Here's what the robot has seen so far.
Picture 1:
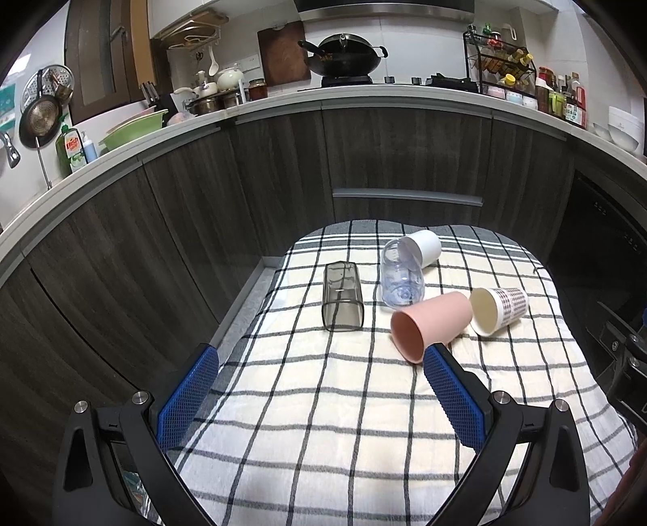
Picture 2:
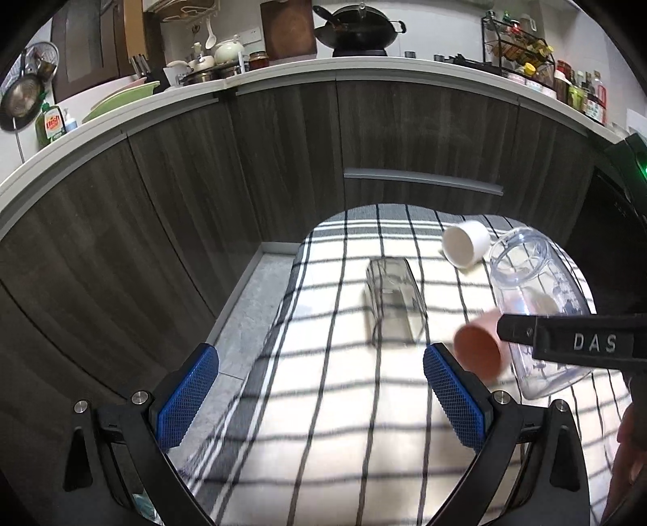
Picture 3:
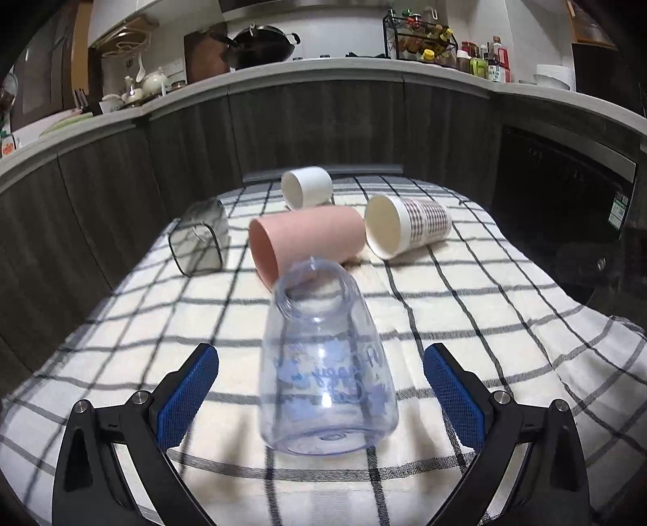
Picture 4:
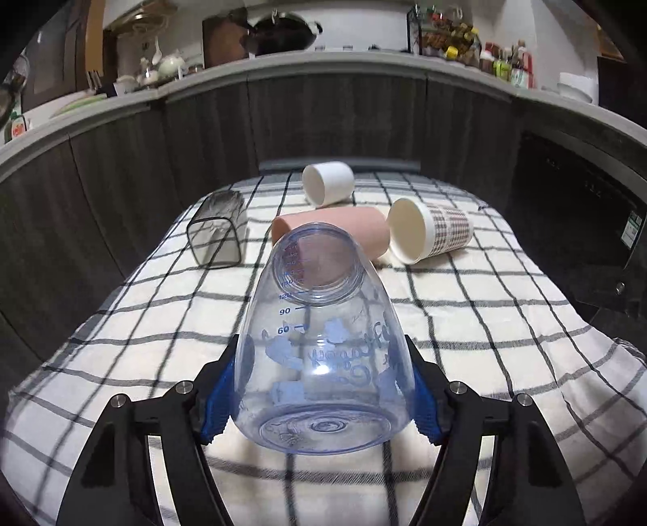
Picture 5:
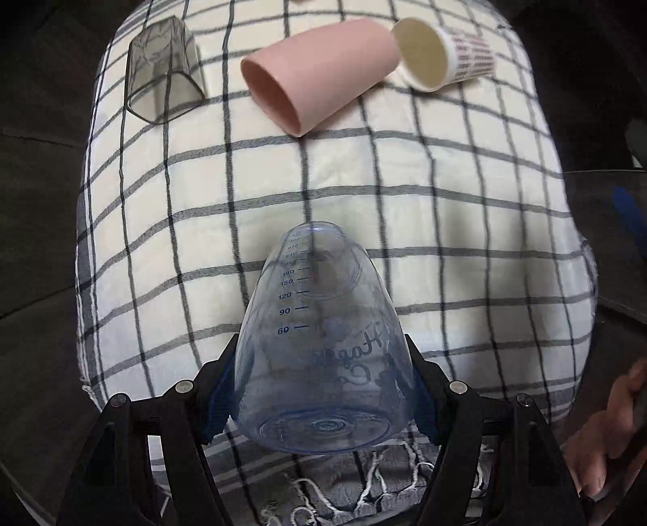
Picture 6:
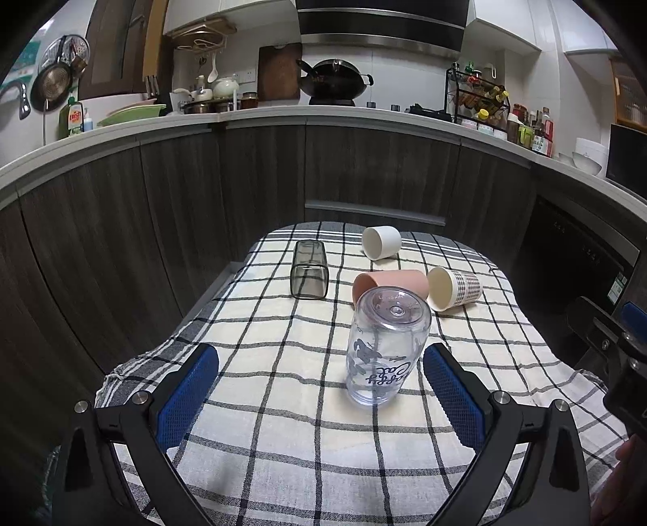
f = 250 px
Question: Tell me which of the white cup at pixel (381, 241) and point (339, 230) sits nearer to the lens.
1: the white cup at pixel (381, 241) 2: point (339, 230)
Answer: 1

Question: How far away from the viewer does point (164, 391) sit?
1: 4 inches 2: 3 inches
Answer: 2

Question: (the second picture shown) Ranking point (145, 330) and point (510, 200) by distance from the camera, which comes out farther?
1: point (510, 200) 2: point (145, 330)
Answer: 1

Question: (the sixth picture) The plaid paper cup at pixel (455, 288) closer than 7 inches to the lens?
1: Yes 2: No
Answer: 2

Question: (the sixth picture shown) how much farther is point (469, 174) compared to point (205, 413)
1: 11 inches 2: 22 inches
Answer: 2

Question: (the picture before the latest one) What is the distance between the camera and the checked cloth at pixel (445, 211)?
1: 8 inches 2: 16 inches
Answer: 1

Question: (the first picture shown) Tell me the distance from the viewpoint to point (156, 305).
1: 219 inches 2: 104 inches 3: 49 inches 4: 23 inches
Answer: 4

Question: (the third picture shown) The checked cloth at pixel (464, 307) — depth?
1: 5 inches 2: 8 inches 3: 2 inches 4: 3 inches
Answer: 2

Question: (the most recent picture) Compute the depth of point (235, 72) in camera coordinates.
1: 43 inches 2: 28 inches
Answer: 1

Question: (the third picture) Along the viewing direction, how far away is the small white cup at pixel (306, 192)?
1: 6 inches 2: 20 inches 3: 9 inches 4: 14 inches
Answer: 4

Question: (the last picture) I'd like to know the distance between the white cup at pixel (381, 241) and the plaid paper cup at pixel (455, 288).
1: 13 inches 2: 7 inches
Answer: 2

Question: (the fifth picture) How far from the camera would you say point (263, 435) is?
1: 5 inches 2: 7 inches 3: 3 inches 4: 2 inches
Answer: 3

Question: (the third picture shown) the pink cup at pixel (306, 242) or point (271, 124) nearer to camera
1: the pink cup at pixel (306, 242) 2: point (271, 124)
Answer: 1

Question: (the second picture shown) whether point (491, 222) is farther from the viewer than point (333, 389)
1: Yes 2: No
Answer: 1

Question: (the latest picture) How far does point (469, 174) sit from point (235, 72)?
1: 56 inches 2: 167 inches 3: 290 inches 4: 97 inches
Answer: 1

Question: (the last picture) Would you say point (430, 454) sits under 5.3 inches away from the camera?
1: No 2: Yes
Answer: 1

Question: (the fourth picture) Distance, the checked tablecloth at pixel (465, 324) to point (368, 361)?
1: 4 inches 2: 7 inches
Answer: 2

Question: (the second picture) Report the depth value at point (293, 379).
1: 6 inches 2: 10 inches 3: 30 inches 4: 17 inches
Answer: 2

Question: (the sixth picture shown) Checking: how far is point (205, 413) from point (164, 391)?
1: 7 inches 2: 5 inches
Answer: 1

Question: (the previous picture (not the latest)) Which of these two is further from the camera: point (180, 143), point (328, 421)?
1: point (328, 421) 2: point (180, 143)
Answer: 2

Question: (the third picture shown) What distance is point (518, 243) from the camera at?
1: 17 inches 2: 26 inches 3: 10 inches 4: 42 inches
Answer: 2

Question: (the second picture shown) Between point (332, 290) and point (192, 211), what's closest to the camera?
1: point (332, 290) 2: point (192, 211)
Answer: 1

